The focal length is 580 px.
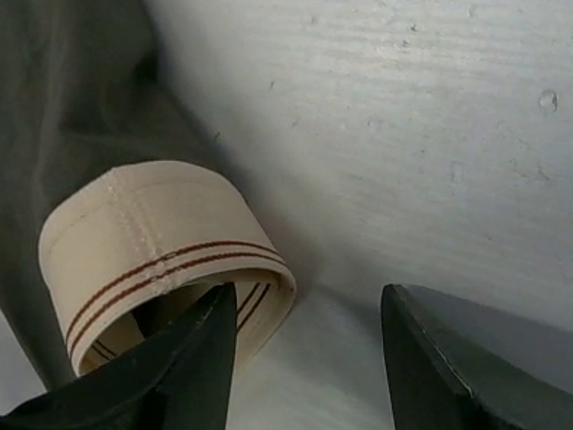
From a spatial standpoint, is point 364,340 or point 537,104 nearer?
point 537,104

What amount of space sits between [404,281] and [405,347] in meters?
0.038

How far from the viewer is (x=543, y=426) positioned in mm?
63

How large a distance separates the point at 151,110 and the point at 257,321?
72 mm

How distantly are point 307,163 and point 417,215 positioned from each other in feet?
0.120

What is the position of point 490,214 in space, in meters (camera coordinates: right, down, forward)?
(0.049, 0.000, 0.135)

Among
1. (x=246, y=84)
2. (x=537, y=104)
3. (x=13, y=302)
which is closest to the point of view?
(x=537, y=104)

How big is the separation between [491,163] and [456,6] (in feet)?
0.126

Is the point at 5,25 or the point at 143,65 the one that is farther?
the point at 5,25

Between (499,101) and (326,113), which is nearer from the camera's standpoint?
(499,101)

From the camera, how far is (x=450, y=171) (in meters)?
0.140

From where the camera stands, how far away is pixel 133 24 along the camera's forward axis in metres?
0.184

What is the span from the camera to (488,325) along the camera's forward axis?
139mm

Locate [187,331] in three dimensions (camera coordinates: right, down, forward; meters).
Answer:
(-0.019, 0.022, 0.112)

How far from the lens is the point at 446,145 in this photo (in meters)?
0.140

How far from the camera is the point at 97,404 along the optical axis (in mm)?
77

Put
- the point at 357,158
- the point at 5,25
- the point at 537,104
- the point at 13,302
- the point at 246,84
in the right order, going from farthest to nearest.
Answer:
1. the point at 13,302
2. the point at 5,25
3. the point at 246,84
4. the point at 357,158
5. the point at 537,104

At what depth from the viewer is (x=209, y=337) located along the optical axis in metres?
0.117

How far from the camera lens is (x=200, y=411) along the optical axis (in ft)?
0.353

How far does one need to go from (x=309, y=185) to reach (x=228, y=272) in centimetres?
4.2

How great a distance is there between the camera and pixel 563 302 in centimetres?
12.7

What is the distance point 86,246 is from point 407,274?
0.079m

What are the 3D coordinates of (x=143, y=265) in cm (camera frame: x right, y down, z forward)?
(-3.1, 1.1, 12.6)
